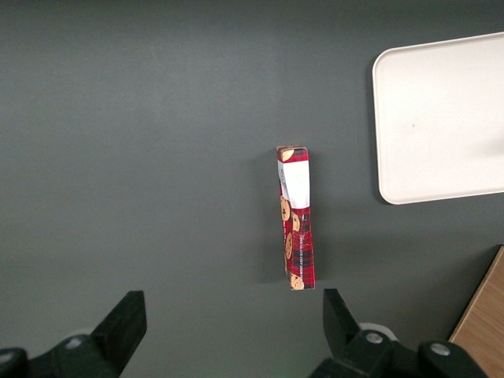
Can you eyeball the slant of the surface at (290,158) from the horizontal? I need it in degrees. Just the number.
9
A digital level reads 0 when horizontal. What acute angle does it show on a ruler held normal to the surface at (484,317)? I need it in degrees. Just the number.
52
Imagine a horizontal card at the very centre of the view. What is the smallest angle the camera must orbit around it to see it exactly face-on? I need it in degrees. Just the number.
11
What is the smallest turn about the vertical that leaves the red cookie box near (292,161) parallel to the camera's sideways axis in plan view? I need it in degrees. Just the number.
85
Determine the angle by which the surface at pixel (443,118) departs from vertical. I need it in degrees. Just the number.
90
